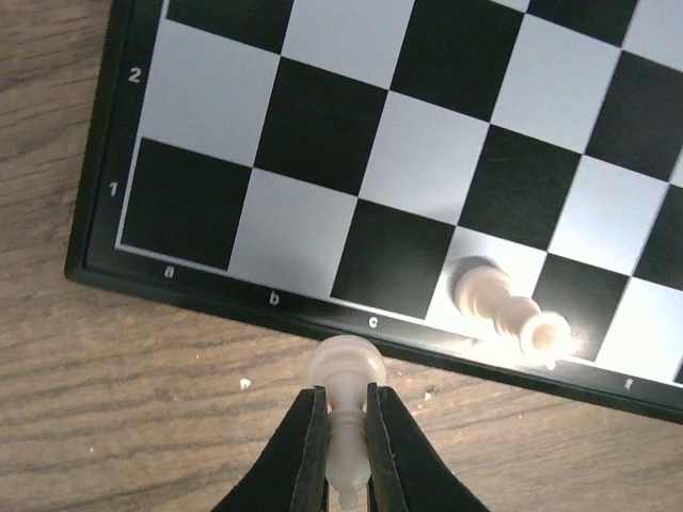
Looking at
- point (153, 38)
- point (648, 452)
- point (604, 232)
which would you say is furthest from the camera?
point (648, 452)

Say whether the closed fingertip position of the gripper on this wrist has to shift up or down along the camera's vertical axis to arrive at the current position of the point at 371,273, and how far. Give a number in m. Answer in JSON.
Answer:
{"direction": "up", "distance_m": 0.030}

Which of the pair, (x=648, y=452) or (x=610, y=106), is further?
(x=648, y=452)

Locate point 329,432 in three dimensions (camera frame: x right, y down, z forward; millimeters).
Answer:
(-3, 36, 86)

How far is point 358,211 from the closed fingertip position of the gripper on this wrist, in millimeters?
57

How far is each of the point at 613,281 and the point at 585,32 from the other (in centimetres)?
7.7

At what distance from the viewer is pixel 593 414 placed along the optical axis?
165 millimetres

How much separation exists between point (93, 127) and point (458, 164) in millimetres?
104

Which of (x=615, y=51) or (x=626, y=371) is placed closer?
(x=615, y=51)

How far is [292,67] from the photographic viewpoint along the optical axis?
0.115m

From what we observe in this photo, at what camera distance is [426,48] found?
11.7 cm

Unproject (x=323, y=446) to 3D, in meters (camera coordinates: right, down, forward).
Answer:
(-0.004, 0.034, 0.076)

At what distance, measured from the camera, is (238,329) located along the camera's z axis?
14.5 cm

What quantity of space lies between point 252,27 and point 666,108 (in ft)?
0.412

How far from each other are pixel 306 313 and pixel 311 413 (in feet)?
0.176

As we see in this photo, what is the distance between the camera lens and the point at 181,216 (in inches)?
4.74

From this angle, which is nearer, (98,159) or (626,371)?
(98,159)

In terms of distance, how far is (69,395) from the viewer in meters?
0.144

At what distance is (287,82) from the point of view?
11.6cm

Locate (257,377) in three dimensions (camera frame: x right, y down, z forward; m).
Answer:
(-0.032, 0.042, 0.149)

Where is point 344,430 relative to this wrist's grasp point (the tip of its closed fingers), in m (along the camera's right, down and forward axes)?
(-0.001, 0.000, -0.010)

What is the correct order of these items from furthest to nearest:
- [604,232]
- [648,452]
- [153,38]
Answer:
[648,452] > [604,232] > [153,38]

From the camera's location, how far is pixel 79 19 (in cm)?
12.3

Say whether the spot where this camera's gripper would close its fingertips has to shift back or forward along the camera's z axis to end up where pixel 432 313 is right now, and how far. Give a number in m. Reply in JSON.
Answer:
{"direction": "forward", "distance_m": 0.038}

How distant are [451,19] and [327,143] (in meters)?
0.049

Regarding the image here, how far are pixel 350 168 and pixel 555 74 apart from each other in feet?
0.218

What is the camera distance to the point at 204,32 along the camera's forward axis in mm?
112
